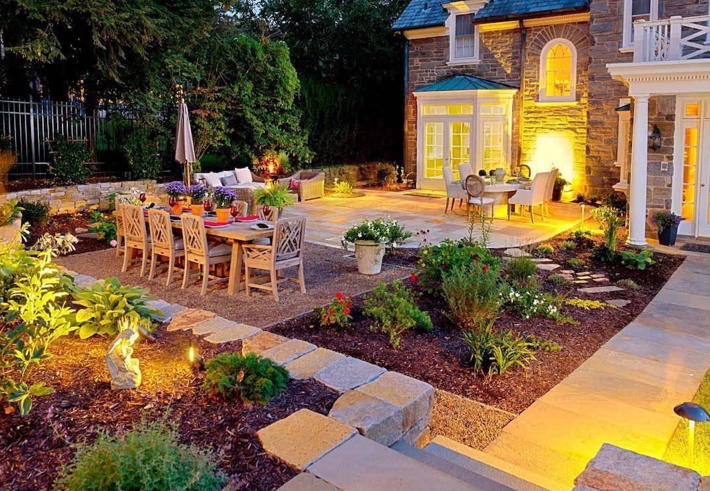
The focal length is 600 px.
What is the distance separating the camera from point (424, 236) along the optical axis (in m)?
10.6

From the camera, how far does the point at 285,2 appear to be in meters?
22.1

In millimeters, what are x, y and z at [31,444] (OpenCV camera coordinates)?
(-1639, 1013, 3036)

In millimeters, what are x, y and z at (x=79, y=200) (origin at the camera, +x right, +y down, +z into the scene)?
(-5740, -930, 12469)

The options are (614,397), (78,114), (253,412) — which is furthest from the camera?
(78,114)

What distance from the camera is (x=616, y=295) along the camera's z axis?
24.8ft

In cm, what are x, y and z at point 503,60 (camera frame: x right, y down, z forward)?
(426, -531, 1741)

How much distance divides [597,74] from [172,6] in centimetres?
1034

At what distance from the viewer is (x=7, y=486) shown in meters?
2.70

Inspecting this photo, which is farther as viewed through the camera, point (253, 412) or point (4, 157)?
point (4, 157)

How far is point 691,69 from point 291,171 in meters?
11.0

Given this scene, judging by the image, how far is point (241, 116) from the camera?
54.0ft

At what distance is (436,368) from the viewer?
4993mm

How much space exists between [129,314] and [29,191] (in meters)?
8.38

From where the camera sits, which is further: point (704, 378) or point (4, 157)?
point (4, 157)

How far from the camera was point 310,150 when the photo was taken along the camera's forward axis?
61.3 ft

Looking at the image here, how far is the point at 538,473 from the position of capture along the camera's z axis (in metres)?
3.53

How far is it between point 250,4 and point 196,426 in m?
23.9

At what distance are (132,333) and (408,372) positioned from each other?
7.07ft

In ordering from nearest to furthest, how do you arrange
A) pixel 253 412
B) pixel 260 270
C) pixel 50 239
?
1. pixel 253 412
2. pixel 50 239
3. pixel 260 270

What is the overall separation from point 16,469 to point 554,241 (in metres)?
9.61

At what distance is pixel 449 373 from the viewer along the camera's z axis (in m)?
4.91

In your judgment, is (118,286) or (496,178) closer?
(118,286)
